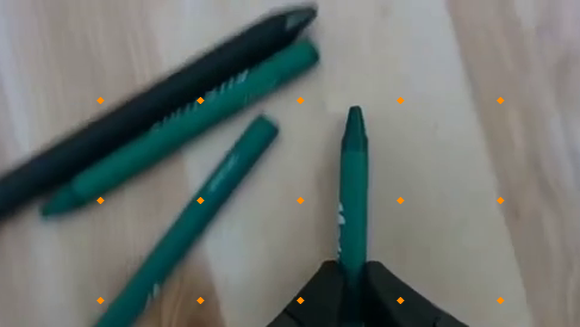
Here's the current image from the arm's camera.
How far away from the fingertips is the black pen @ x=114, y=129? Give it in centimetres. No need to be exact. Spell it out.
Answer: seven centimetres
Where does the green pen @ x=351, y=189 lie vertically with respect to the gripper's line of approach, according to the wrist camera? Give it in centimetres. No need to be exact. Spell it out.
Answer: up: three centimetres
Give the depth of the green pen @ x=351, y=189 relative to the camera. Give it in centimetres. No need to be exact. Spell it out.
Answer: ten centimetres
